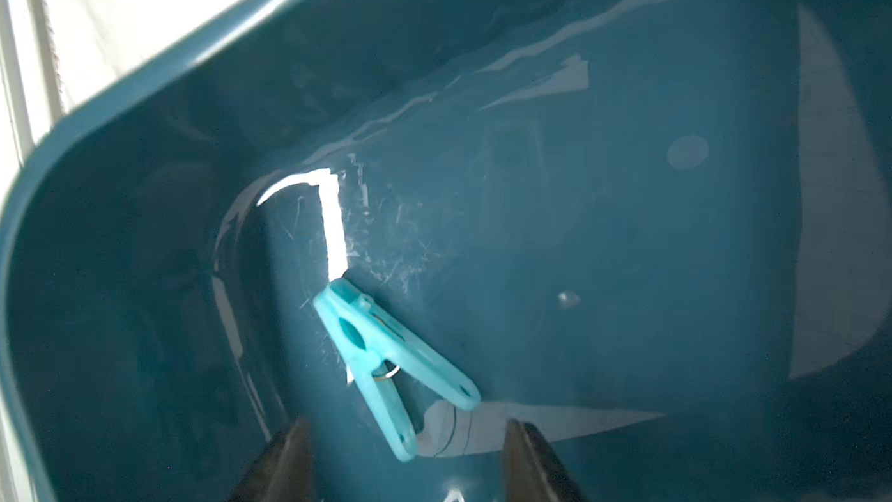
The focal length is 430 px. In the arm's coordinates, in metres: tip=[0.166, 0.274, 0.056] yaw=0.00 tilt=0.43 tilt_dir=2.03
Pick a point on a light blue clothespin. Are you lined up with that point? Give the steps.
Light blue clothespin: at (369, 337)
Where the gripper would land: (434, 372)
Error right in the image ≈ -0.020 m
Error up in the image ≈ 0.010 m
Image right, in the arm's axes = (cos(yaw), sin(yaw)) = (cos(0.00), sin(0.00)) = (1.000, 0.000)
Image up, in the arm's axes = (-sin(yaw), cos(yaw)) = (0.000, 1.000)
Move = error right × image right + error up × image up = -0.020 × (1.000, 0.000) + 0.010 × (0.000, 1.000) = (-0.020, 0.010) m
Goal = tip + move = (0.166, 0.274) + (-0.020, 0.010) = (0.146, 0.284) m
Length of the move = √((-0.020)² + 0.010²) = 0.022 m
Lined up (within 0.02 m)? 0.022 ≥ 0.02, so no
